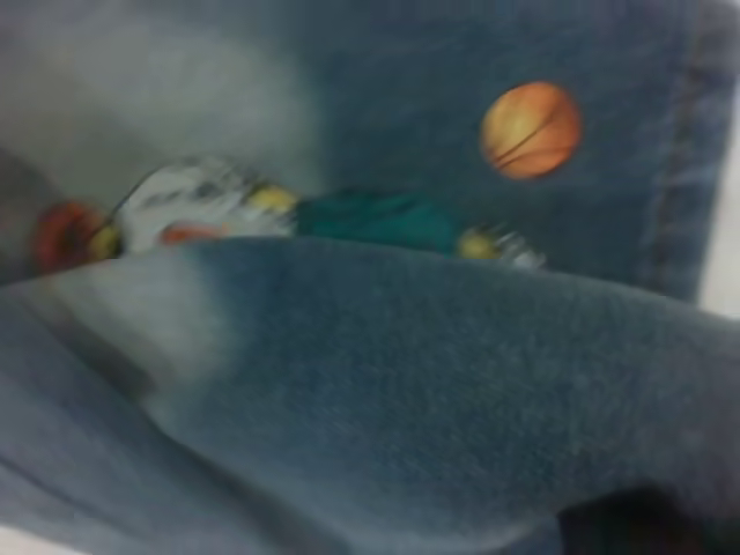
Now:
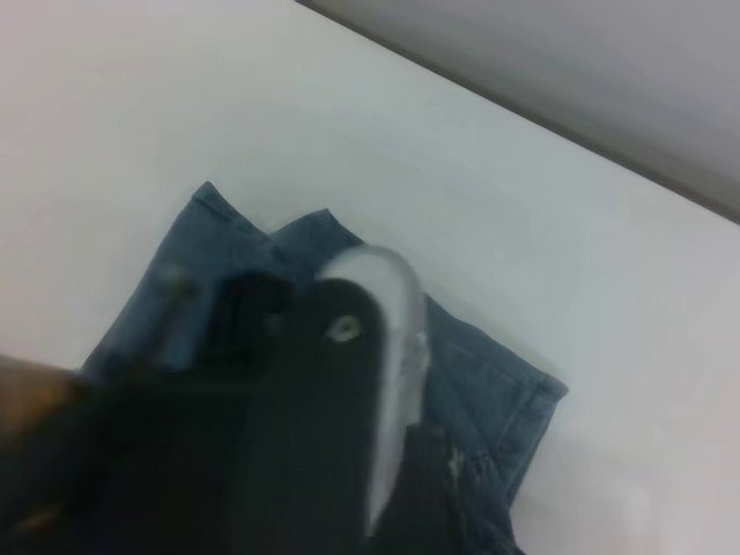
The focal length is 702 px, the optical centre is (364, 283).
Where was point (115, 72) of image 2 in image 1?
out of view
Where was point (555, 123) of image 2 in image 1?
out of view
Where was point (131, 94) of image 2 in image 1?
out of view
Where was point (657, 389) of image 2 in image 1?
out of view
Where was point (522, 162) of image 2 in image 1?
out of view
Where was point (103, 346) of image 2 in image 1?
out of view
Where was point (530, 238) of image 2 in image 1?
out of view
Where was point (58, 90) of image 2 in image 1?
out of view
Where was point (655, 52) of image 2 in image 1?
out of view
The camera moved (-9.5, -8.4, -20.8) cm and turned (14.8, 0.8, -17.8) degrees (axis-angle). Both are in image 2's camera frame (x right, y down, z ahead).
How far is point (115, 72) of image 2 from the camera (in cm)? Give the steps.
In image 1: out of view, so can't triangulate
Estimated depth ~ 51.4 cm
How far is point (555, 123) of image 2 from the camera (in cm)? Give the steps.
In image 1: out of view, so can't triangulate
Estimated depth ~ 58.2 cm
